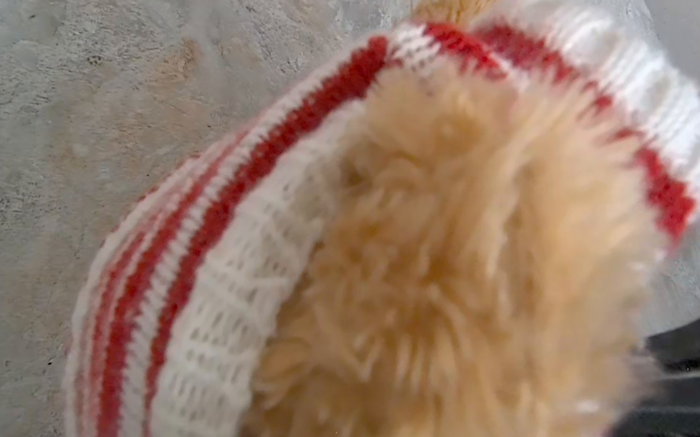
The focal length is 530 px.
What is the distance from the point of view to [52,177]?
0.705 feet

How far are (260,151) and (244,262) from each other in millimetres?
17

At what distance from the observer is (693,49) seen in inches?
24.35

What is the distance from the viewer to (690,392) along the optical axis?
122 mm

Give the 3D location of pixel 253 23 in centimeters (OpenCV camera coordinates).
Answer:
(-5.4, -10.1, 28.4)

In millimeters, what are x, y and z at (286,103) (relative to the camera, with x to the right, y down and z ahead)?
(-11, -18, 85)

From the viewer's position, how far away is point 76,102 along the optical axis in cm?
22.5

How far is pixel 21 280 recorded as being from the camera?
203 mm

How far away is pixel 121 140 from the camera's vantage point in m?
0.233

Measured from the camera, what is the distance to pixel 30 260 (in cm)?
20.5

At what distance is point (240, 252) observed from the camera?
75mm

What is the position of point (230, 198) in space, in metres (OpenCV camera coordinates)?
(-0.018, -0.003, 0.080)

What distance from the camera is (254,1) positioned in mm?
287
